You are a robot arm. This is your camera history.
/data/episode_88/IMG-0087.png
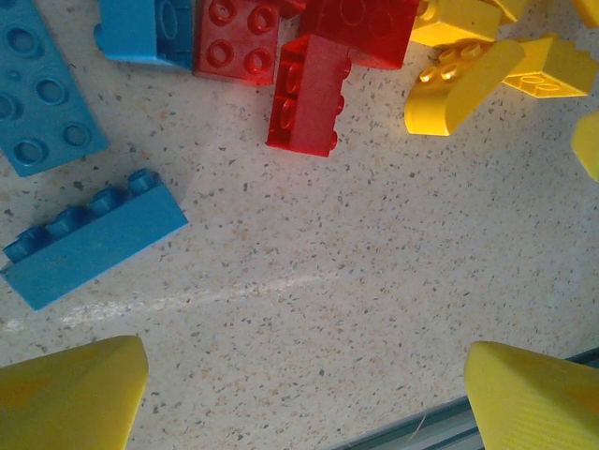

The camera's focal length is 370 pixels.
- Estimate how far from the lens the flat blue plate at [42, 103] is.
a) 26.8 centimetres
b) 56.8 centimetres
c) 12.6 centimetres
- c) 12.6 centimetres
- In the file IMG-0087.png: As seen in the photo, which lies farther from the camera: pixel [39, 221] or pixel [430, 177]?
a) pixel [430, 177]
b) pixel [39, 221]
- a) pixel [430, 177]
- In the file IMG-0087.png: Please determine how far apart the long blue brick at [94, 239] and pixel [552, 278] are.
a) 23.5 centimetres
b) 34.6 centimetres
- b) 34.6 centimetres
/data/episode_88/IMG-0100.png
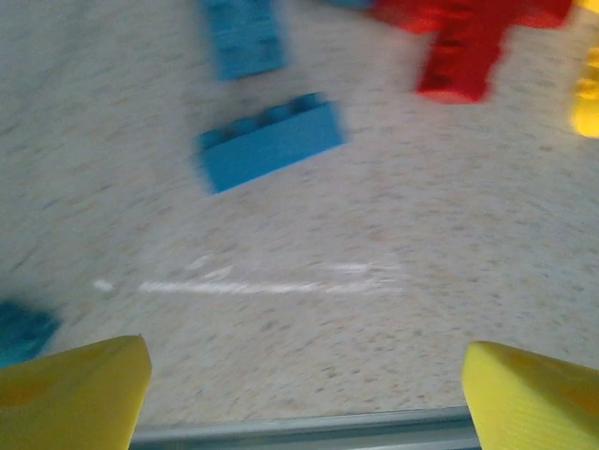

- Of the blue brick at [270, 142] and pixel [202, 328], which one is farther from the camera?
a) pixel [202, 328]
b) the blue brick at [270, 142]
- a) pixel [202, 328]
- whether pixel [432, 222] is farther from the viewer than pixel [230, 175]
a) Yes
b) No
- a) Yes
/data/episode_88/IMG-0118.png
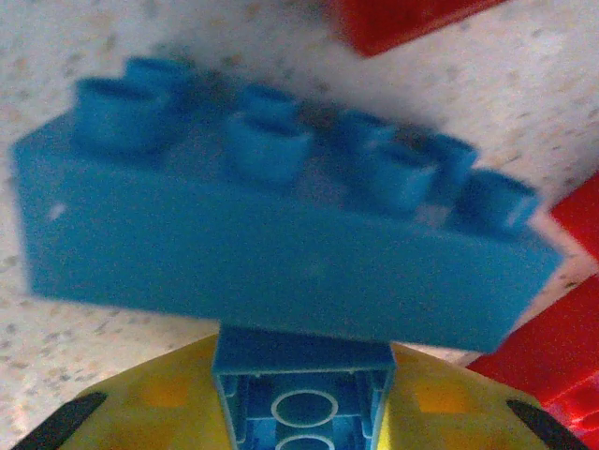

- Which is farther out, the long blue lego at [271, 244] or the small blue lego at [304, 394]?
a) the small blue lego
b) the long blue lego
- a) the small blue lego
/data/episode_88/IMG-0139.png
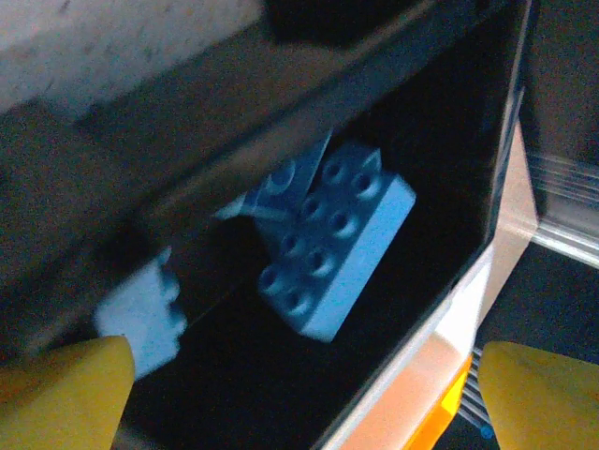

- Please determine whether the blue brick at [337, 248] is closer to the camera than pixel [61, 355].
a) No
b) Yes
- a) No
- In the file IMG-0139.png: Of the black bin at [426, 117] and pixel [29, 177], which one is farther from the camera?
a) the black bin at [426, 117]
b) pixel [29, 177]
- a) the black bin at [426, 117]
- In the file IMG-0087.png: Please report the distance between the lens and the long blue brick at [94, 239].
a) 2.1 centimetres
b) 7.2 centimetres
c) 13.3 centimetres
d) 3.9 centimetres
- c) 13.3 centimetres
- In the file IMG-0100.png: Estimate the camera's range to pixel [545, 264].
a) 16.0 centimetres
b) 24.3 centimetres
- b) 24.3 centimetres
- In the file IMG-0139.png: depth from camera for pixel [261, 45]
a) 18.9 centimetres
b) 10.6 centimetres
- b) 10.6 centimetres
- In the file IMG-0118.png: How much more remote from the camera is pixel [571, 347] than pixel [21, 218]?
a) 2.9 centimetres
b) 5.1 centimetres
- b) 5.1 centimetres
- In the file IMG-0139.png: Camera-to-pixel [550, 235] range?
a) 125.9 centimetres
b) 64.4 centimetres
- b) 64.4 centimetres
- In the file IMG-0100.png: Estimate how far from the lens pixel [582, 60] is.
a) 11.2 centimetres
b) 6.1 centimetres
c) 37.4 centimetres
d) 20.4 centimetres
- d) 20.4 centimetres
